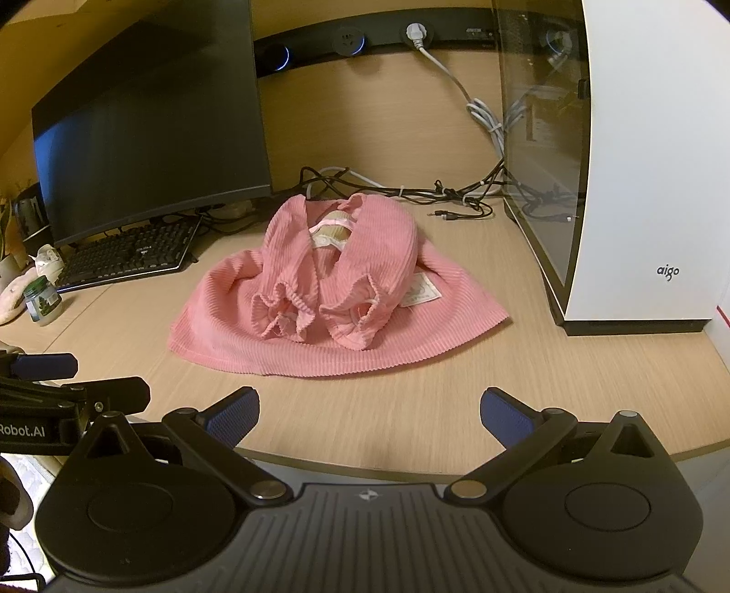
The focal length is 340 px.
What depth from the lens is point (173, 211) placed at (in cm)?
54.4

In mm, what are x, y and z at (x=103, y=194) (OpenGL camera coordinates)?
(-592, 262, -548)

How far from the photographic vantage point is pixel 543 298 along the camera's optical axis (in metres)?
0.342

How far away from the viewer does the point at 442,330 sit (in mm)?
300

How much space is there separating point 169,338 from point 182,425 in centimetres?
32.5

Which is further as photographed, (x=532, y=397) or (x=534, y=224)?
(x=534, y=224)

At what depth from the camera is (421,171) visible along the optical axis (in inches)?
24.73

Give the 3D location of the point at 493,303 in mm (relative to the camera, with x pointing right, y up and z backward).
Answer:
(113, 9, -305)

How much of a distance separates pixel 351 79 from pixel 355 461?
2.118 feet

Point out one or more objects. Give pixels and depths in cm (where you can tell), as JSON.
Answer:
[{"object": "small green-lidded glass jar", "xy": [43, 300]}, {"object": "light wood-grain desk", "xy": [411, 411], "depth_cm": 24.8}, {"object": "white care label", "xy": [422, 291], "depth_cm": 35.5}]

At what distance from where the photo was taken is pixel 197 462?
67 millimetres

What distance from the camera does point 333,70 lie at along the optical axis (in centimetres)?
54.2

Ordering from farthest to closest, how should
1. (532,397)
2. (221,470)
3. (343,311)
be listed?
(343,311)
(532,397)
(221,470)

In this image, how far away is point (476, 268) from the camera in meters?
0.406

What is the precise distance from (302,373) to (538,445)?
0.236 m

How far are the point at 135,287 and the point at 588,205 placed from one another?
667 mm

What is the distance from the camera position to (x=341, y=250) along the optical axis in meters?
0.423

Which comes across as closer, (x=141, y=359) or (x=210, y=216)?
(x=141, y=359)
